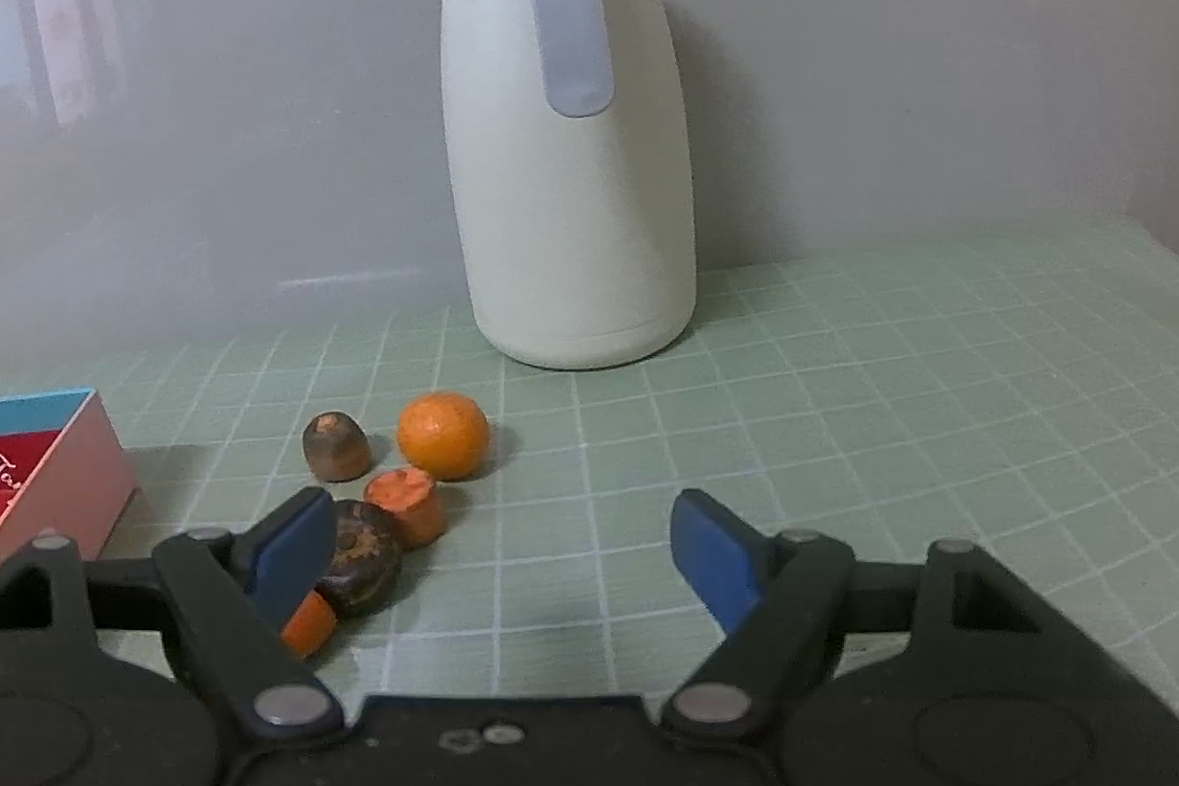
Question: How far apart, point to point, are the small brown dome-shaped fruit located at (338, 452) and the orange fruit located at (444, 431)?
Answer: My estimate is 0.055 metres.

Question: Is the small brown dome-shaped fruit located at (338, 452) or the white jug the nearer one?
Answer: The white jug is closer.

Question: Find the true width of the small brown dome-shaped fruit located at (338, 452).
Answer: I'd estimate 0.030 metres.

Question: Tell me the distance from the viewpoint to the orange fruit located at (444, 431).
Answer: 0.296 metres.

